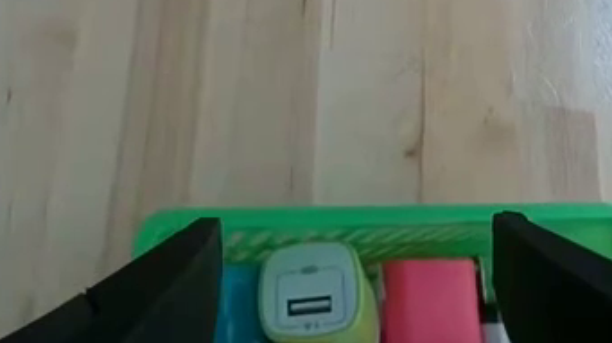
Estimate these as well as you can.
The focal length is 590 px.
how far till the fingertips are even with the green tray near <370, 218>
2.0 in

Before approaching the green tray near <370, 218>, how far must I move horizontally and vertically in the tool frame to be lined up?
0.2 in to the right; 0.8 in down

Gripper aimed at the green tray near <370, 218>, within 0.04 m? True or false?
True

